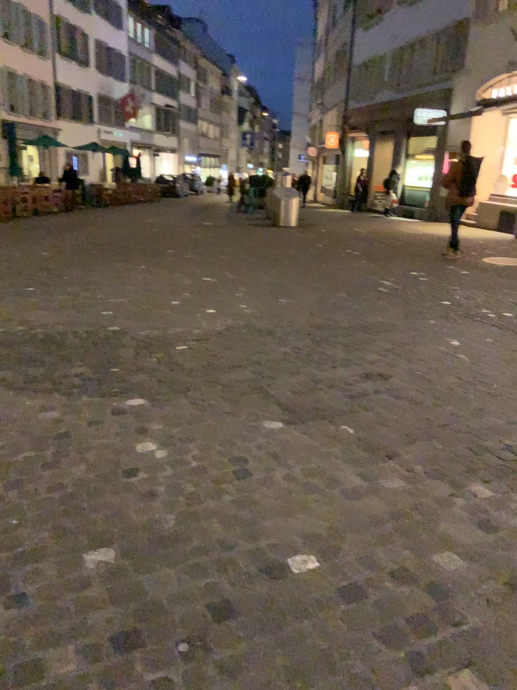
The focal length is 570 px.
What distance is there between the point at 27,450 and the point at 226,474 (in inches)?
38.2

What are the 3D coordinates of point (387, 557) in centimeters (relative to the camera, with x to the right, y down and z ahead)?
(44, 75, 195)

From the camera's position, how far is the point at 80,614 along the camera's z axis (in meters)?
1.70

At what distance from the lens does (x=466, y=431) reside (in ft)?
9.51

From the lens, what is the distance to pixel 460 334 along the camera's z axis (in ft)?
15.0

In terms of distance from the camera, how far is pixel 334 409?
3.12 meters

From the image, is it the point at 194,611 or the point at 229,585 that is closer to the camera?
the point at 194,611

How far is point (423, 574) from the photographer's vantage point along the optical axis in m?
1.87

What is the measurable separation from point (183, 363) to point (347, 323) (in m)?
1.62

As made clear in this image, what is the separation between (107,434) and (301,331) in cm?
212

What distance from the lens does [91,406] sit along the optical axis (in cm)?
314

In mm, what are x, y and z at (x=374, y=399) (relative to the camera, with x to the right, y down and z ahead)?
(668, 351, 3271)

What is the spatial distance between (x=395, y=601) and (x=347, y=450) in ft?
3.20

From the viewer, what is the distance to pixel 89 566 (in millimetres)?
1891

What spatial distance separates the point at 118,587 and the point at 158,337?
2738 millimetres

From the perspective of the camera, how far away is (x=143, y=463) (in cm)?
254

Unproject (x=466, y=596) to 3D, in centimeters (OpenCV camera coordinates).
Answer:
(65, 81, 179)

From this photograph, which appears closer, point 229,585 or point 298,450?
point 229,585

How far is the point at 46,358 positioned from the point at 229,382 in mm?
1359

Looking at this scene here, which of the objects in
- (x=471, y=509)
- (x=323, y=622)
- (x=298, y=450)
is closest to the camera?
(x=323, y=622)

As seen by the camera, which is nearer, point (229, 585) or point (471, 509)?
point (229, 585)

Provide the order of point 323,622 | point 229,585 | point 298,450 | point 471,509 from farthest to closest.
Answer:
point 298,450, point 471,509, point 229,585, point 323,622

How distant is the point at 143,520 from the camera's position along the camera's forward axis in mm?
2137
